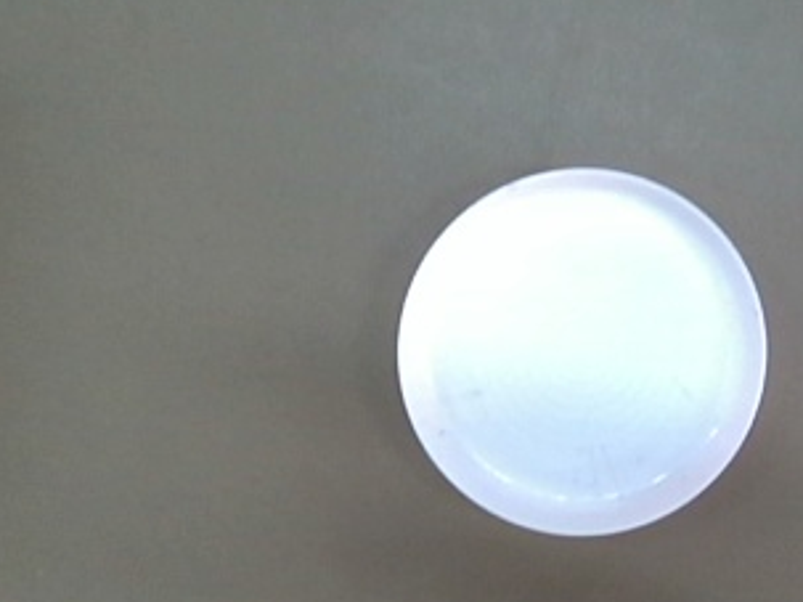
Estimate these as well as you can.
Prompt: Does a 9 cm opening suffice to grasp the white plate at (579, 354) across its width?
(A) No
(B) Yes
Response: (A)

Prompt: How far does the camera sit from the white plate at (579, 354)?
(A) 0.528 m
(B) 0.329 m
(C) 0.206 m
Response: (A)

